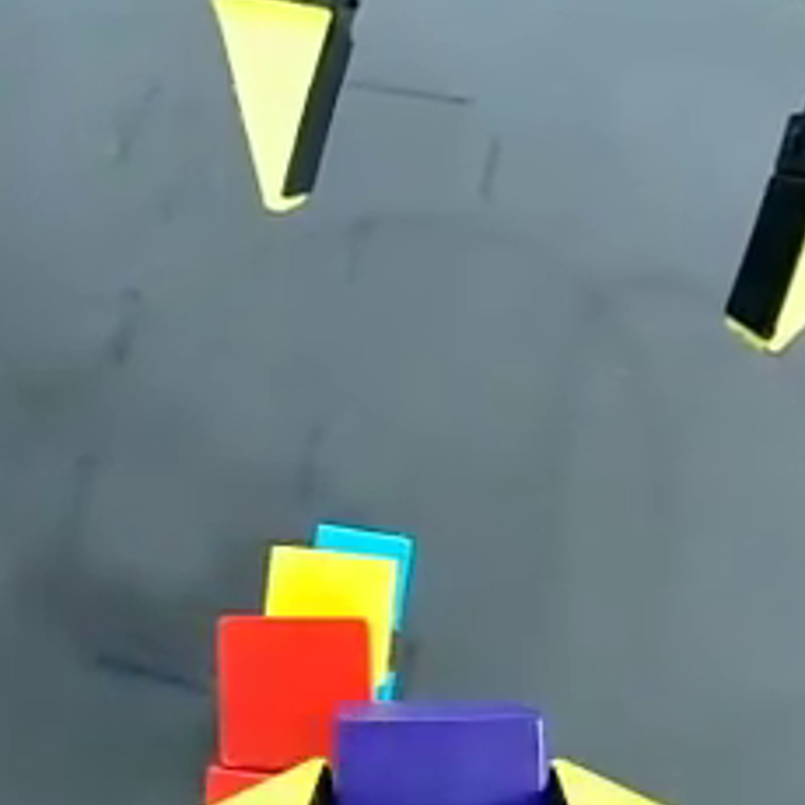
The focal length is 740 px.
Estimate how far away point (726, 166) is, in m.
0.317
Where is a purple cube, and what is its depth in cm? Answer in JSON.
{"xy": [439, 782], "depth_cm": 9.9}
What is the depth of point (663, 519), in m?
0.278
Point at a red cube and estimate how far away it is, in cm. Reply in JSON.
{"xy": [288, 670], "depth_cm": 14.3}
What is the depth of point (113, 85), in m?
0.293
